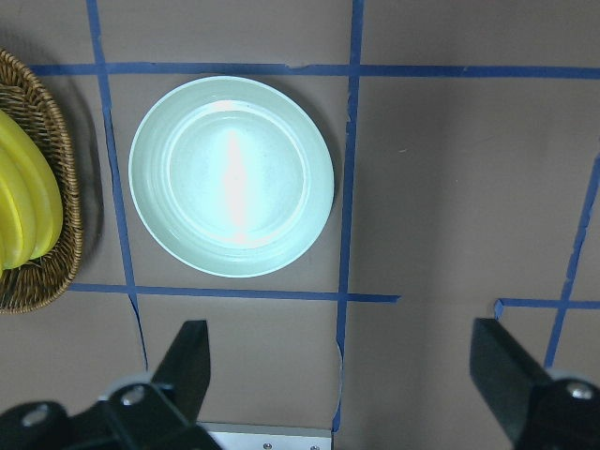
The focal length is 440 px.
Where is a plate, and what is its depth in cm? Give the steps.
Location: (232, 171)
Edges: (157, 102), (305, 251)
Span in pixels = sqrt((305 - 157)^2 + (251 - 102)^2) = 210 px
Actual span ≈ 19.7 cm
Depth = focal length * actual span / span in pixels = 440 * 19.7 / 210 = 41.3 cm
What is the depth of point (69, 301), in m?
0.504
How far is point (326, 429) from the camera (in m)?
0.549
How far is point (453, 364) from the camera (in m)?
0.506
